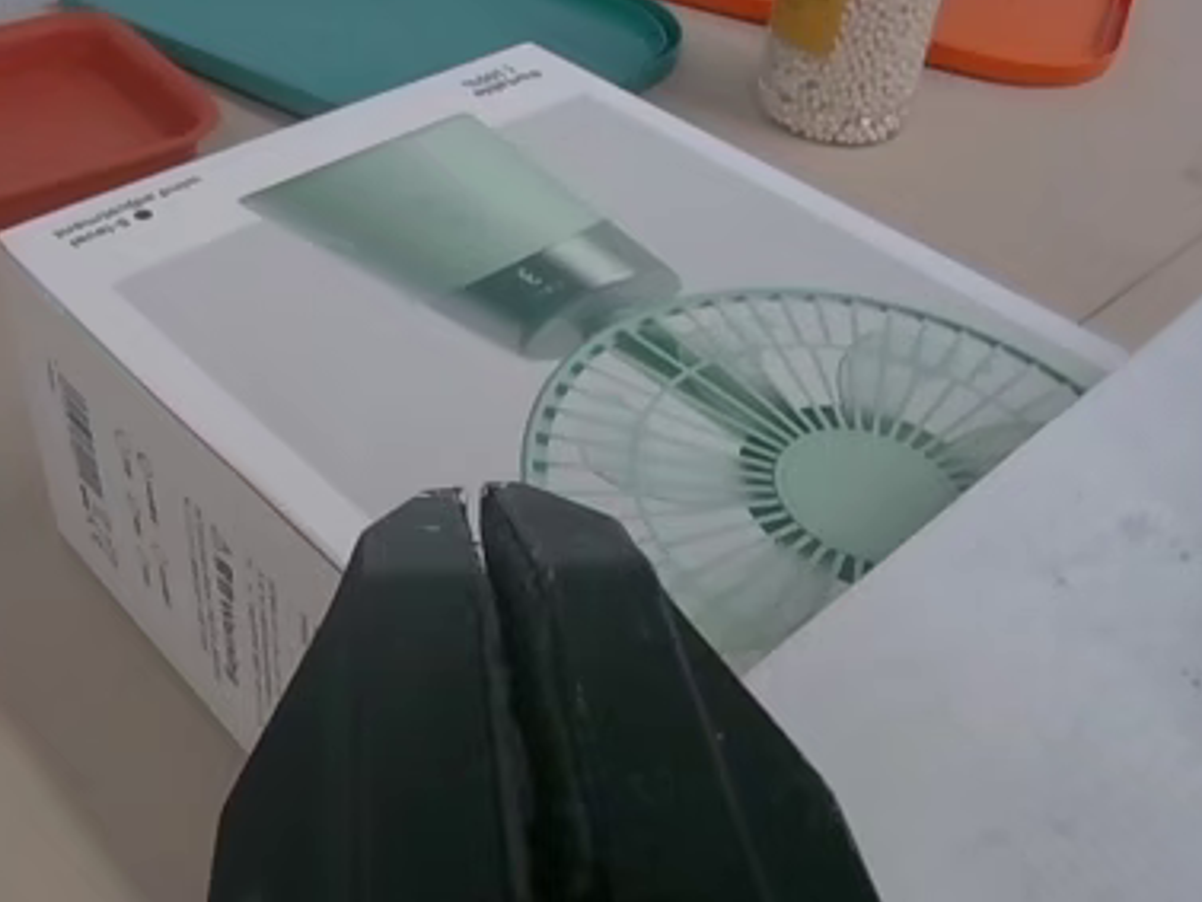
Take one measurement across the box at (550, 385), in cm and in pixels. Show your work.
Actual size ≈ 19.4 cm
Edges: (78, 550), (933, 252)
Size in pixels = √((933 - 78)² + (550 - 252)²) = 905 px
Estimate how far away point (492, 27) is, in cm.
54.1
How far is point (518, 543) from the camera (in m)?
0.082
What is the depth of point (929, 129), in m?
0.487
